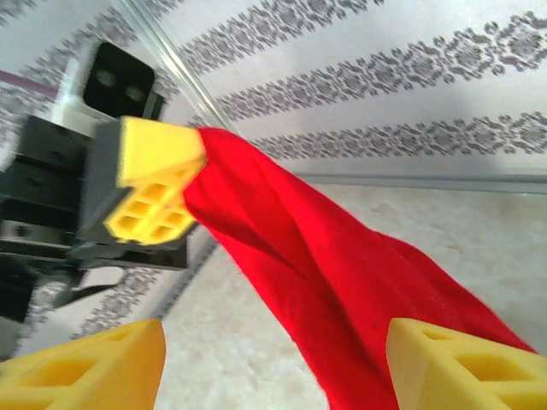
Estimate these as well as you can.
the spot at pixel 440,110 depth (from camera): 51 centimetres.
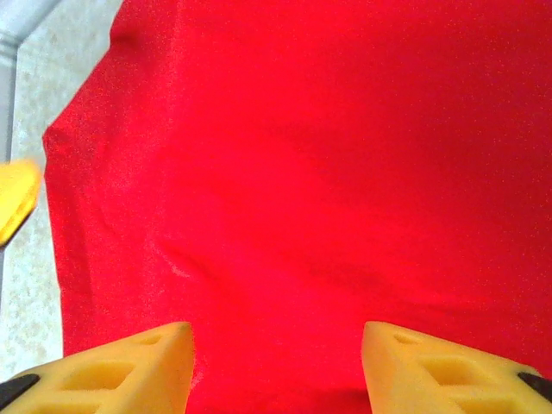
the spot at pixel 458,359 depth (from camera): 7 centimetres.
